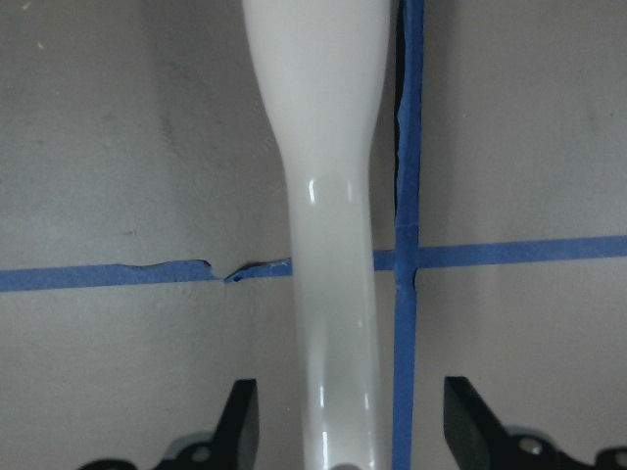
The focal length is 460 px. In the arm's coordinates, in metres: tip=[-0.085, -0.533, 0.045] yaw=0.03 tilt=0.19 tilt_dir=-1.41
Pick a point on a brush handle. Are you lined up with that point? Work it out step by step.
Brush handle: at (318, 51)
Where the gripper would land: (339, 332)
Offset right in the picture ≈ -0.009 m
Offset up in the picture ≈ 0.113 m
Picture right, in the arm's axes = (cos(yaw), sin(yaw)) = (cos(0.03), sin(0.03)) = (1.000, 0.030)
Picture up, in the arm's axes = (-sin(yaw), cos(yaw)) = (-0.030, 1.000)
Move = offset right · picture right + offset up · picture up = -0.009 · (1.000, 0.030) + 0.113 · (-0.030, 1.000) = (-0.012, 0.113) m
Goal = tip + move = (-0.085, -0.533) + (-0.012, 0.113) = (-0.097, -0.420) m
Length of the move = √((-0.012)² + 0.113²) = 0.114 m
Lined up (within 0.02 m)? 0.114 ≥ 0.02, so no
